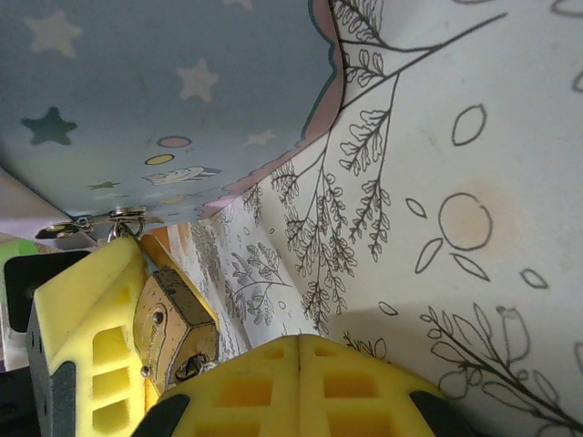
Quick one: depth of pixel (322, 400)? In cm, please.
6.1 cm.
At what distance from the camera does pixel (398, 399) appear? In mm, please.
61 mm.
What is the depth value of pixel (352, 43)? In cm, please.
6.7 cm.
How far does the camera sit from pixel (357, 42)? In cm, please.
6.6 cm.
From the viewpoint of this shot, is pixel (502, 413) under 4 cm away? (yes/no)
No.
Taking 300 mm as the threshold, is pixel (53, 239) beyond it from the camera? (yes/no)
No.
